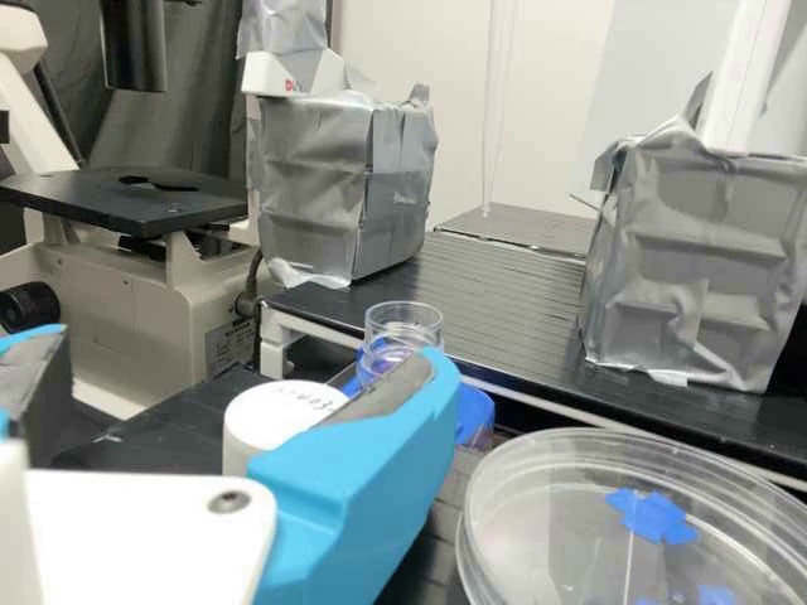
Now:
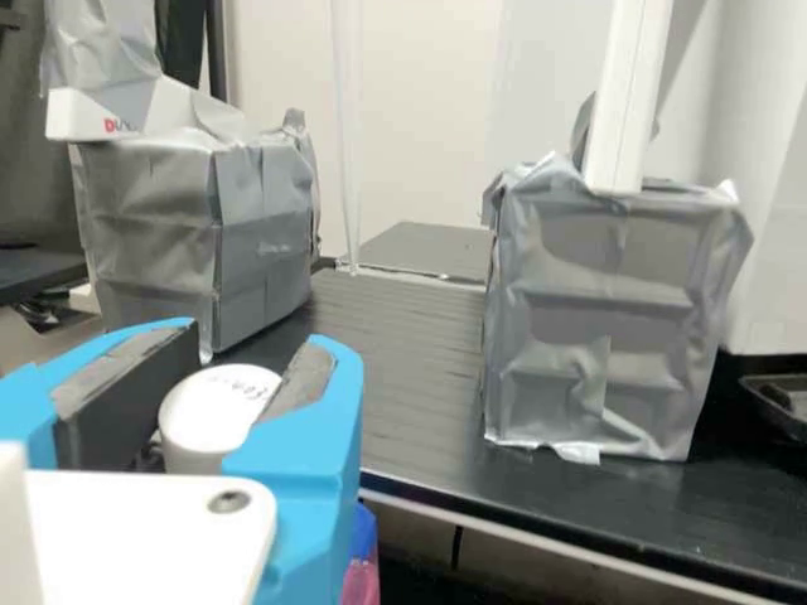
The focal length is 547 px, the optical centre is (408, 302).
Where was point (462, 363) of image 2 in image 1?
[558, 309]
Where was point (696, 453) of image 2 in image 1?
[774, 388]
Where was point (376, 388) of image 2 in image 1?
[488, 319]
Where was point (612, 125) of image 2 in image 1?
[730, 95]
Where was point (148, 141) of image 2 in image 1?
[317, 100]
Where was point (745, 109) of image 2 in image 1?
out of view
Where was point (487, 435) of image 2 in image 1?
[588, 357]
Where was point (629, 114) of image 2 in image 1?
[746, 86]
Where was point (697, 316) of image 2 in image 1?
[788, 266]
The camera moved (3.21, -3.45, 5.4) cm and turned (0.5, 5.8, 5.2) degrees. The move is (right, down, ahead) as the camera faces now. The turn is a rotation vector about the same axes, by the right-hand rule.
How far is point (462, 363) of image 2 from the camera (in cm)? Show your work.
Same point in image 1: (558, 309)
Lens distortion: small
With the camera's turn undone = (558, 309) rotated by (-0.5, -5.8, -5.2) degrees = (500, 303)
Shift in y = 303 - 363 = -60 px
Pixels from centre = 303 - 302 = 1 px
Depth = (focal length * move down - pixels from centre * move ahead) / shift = (547 * (-3.45) - 1 * 5.4) / (-60) = (-1887.15 - 5.4) / (-60) = -1892.55 / (-60) = 31.5 cm
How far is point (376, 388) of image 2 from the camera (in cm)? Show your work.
Same point in image 1: (488, 319)
Lens distortion: small
With the camera's turn undone = (488, 319) rotated by (-0.5, -5.8, -5.2) degrees = (434, 319)
Shift in y = 319 - 388 = -69 px
Pixels from centre = 319 - 302 = 17 px
Depth = (focal length * move down - pixels from centre * move ahead) / shift = (547 * (-3.45) - 17 * 5.4) / (-69) = (-1887.15 - 91.8) / (-69) = -1978.95 / (-69) = 28.7 cm
